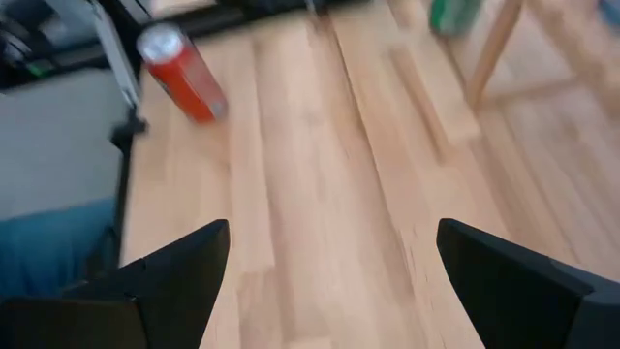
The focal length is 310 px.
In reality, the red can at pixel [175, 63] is 58 mm wide.
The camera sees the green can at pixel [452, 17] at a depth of 433 mm.
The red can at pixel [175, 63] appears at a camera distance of 366 mm.
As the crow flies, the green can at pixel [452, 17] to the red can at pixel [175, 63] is 374 mm.
